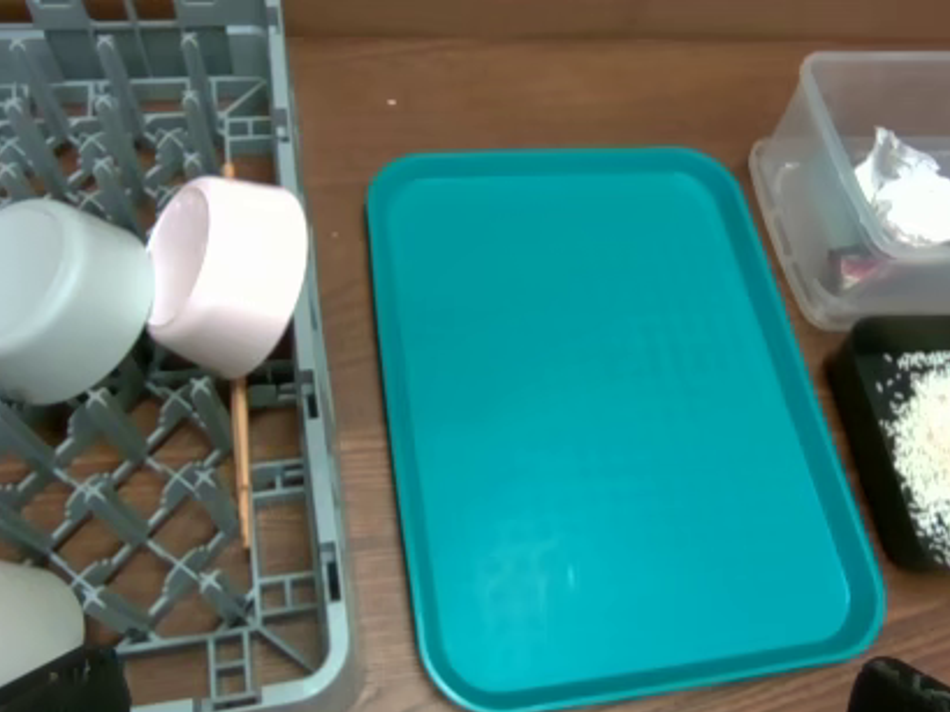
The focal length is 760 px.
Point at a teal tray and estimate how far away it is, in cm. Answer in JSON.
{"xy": [640, 560], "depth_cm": 48.4}
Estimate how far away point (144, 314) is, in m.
0.417
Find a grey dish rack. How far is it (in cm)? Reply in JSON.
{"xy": [75, 107], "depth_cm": 55.9}
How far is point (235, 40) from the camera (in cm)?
55.2
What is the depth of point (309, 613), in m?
0.434
